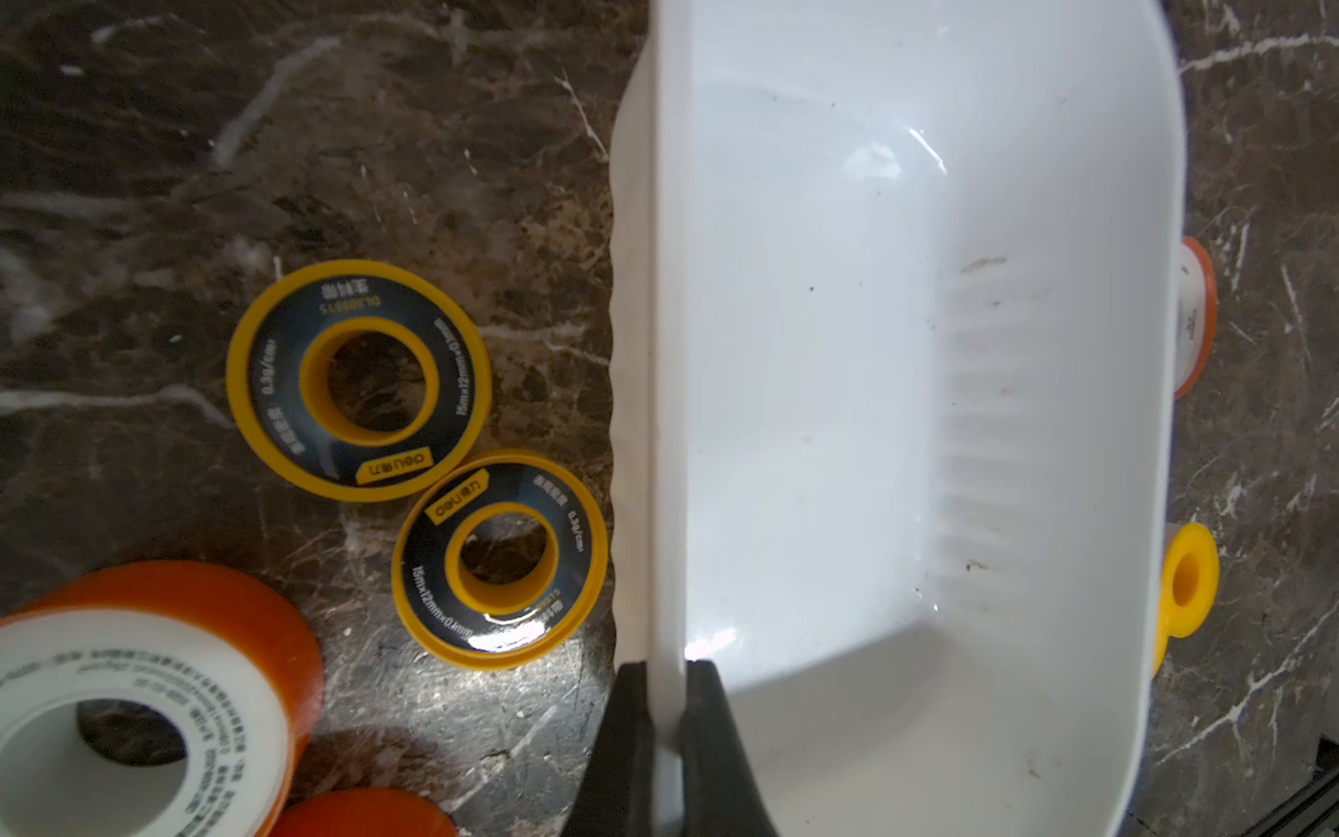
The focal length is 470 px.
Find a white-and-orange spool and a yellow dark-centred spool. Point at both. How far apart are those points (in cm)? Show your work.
White-and-orange spool: pixel (178, 637), depth ≈ 9.9 cm
Yellow dark-centred spool: pixel (337, 300), depth ≈ 11.0 cm
Gap across the image ≈ 7.4 cm
Depth gap = 11.0 - 9.9 = 1.1 cm
Distance = √(gap across the image² + depth gap²) = √(7.4² + 1.1²) = 7.5 cm
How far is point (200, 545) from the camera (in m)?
0.118
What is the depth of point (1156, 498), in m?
0.137
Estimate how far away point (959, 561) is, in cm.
17.9
